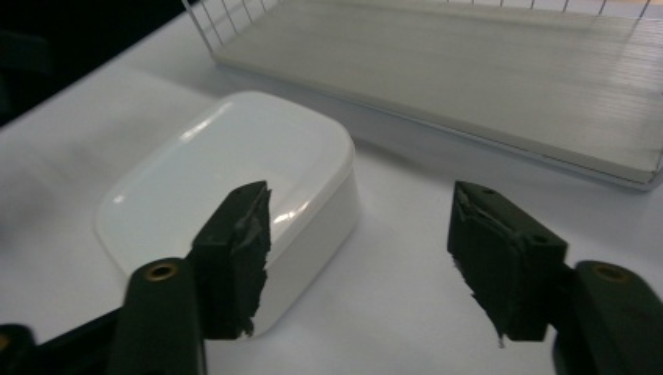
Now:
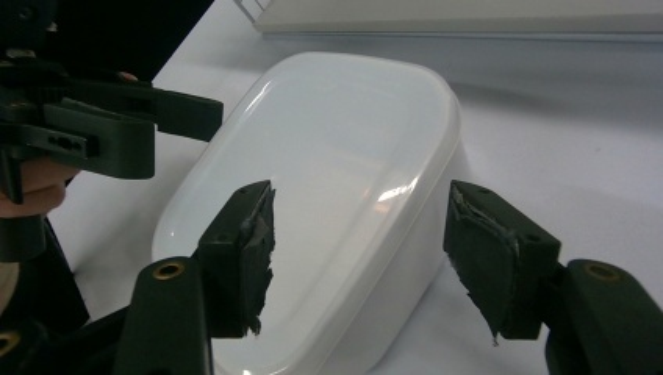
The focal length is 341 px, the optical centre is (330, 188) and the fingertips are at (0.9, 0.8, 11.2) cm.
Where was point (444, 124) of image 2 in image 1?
[342, 161]
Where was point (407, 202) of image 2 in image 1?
[301, 213]
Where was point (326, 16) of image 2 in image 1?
[275, 66]
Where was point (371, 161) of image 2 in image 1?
[286, 180]
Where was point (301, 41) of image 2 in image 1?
[249, 79]
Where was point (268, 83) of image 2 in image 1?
[221, 108]
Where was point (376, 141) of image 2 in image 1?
[292, 167]
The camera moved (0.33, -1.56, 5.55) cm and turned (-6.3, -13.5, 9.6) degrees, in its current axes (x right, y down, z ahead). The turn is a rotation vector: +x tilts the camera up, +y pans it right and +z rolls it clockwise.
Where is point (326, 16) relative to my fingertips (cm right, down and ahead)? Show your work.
Match in image 1: (275, 66)
Lens distortion: small, but the point shifts too little to triangulate reliably
Estimated depth ≈ 26.5 cm
Right of the camera = (x - centre x) · depth / focal length = (326 - 330) · 26.5 / 341 = -0.3 cm
Down from the camera = (y - centre y) · depth / focal length = (16 - 188) · 26.5 / 341 = -13.4 cm
From the fingertips = (right, down, depth) - fingertips = (-0.3, -13.4, 26.5) - (0.9, 0.8, 11.2) = (-1.2, -14.2, 15.3) cm
Would closing now pinch that exact spot? no
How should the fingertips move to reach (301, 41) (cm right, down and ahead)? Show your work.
Match in image 1: (249, 79)
Lens distortion: small
Corrected for the turn = (249, 79) rotated by (6.3, 13.5, -9.6) degrees = (309, 49)
Shift in x = 309 - 301 = 8 px, too small to triangulate
Estimated depth ≈ 29.4 cm
Right of the camera = (x - centre x) · depth / focal length = (301 - 330) · 29.4 / 341 = -2.5 cm
Down from the camera = (y - centre y) · depth / focal length = (41 - 188) · 29.4 / 341 = -12.7 cm
From the fingertips = (right, down, depth) - fingertips = (-2.5, -12.7, 29.4) - (0.9, 0.8, 11.2) = (-3.4, -13.5, 18.2) cm
Would closing now pinch that exact spot? no
